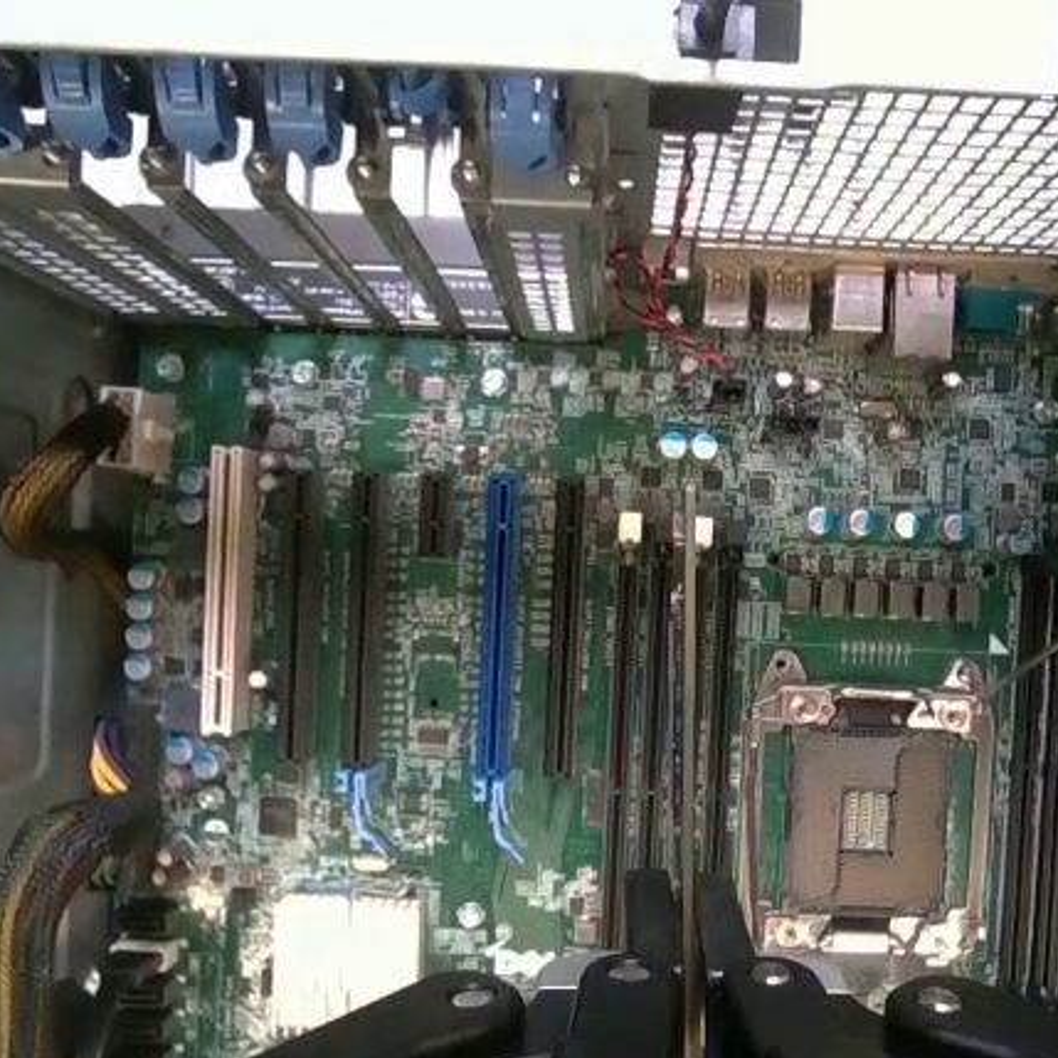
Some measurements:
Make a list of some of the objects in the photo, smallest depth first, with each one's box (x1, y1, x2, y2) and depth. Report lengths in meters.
- blue plastic clip: [153, 57, 237, 163]; 0.172 m
- blue plastic clip: [39, 52, 133, 158]; 0.173 m
- blue plastic clip: [261, 64, 343, 165]; 0.175 m
- blue plastic clip: [488, 74, 565, 173]; 0.176 m
- blue plastic clip: [387, 69, 451, 123]; 0.177 m
- bundled power cable: [89, 718, 133, 797]; 0.264 m
- blue plastic clip: [335, 769, 390, 856]; 0.286 m
- red wire: [609, 136, 730, 367]; 0.287 m
- blue plastic clip: [488, 779, 525, 866]; 0.300 m

